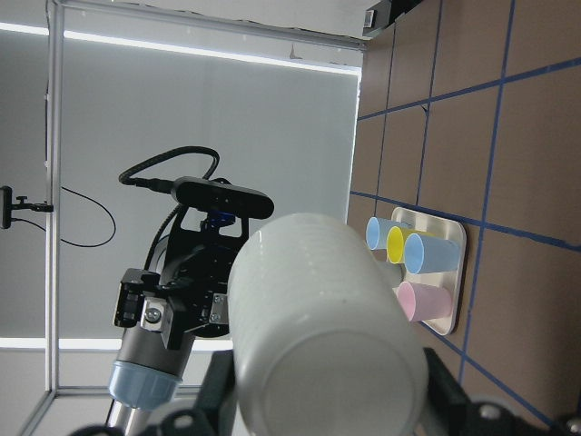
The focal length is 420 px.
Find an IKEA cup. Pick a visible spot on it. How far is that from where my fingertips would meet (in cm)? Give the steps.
Where the fingertips would meet: at (323, 371), depth: about 16.0 cm
IKEA cup: at (428, 253), depth: about 74.4 cm
Forward = object depth - fingertip depth = 74.4 - 16.0 = 58.4 cm
Right of the fingertips: about 23.0 cm
Down from the fingertips: about 0.3 cm
Total distance = sqrt(forward^2 + right^2 + down^2) = sqrt(58.4^2 + 23.0^2 + 0.3^2) = 62.8 cm
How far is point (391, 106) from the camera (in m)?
1.103
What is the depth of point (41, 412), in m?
1.155
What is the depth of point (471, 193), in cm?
75.2
